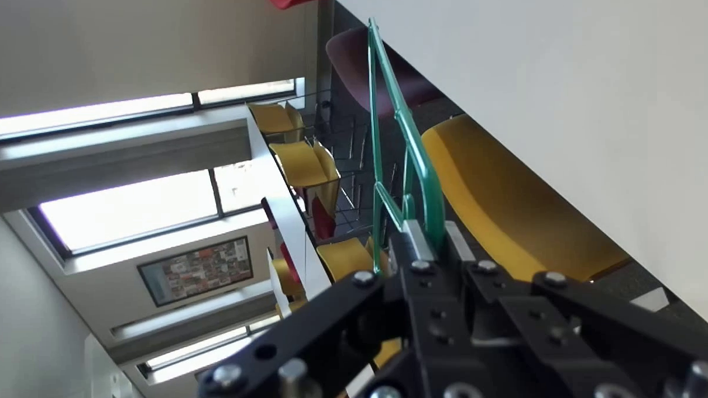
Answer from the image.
* **the surface at column 701, row 211 distance from viewpoint (feet):** 1.6
* **distance camera to the surface at column 602, row 51 (feet):** 1.8
* **distance from camera to the surface at column 106, row 187 (feet):** 11.4
* **the surface at column 65, row 222 camera distance (feet):** 13.3
* **straight-line distance the surface at column 230, row 138 to the surface at column 138, row 309 (feet):** 9.0
